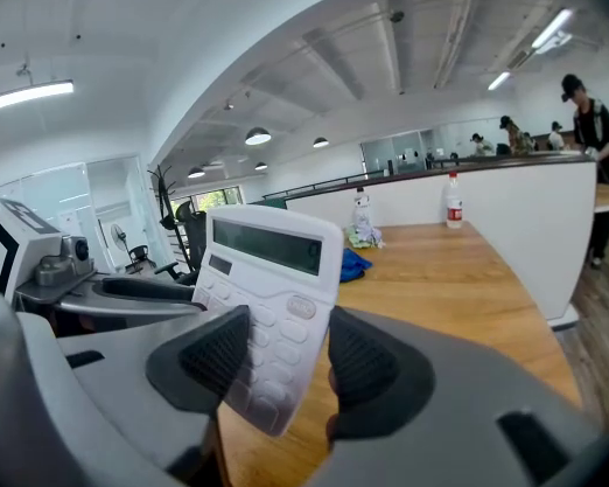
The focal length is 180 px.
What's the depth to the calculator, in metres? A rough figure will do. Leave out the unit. 0.1
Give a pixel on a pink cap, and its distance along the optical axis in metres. Not in the image.
